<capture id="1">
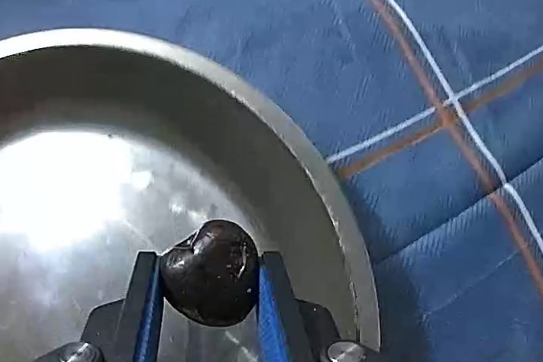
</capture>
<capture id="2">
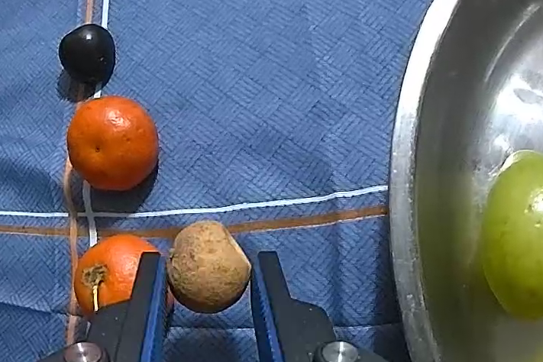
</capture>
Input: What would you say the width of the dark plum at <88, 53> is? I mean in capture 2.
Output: Something like 0.027 m.
